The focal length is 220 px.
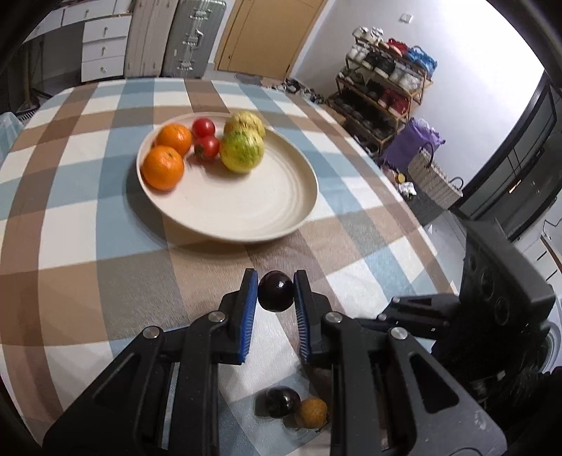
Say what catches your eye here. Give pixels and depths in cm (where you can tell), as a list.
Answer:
- cream plate [246,196]: 22.5 cm
- shoe rack [383,88]: 128.6 cm
- small brown-yellow fruit [311,412]
- dark purple round fruit [276,291]: 12.2 cm

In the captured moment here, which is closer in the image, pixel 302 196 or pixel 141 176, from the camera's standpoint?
pixel 141 176

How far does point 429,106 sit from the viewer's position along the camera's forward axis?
3.994 ft

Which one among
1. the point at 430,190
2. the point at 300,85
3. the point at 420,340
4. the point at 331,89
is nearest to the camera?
the point at 420,340

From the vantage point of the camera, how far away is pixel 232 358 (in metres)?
0.07

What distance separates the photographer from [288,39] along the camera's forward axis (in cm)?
178.6

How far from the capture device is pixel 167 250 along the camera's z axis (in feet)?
0.53

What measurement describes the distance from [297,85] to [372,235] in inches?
92.62

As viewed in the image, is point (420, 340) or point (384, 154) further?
point (384, 154)

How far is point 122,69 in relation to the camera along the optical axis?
0.96 meters

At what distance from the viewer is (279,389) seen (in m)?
0.11

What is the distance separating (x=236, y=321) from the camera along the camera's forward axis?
8.2 centimetres

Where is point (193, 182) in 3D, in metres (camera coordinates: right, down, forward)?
(-0.084, -0.038, 0.209)

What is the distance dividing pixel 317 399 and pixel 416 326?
0.10 m

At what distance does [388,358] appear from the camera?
6.1 cm

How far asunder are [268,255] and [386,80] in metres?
1.64

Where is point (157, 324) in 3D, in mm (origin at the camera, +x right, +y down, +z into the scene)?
(-83, 74, 123)

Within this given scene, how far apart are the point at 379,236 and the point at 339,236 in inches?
3.09
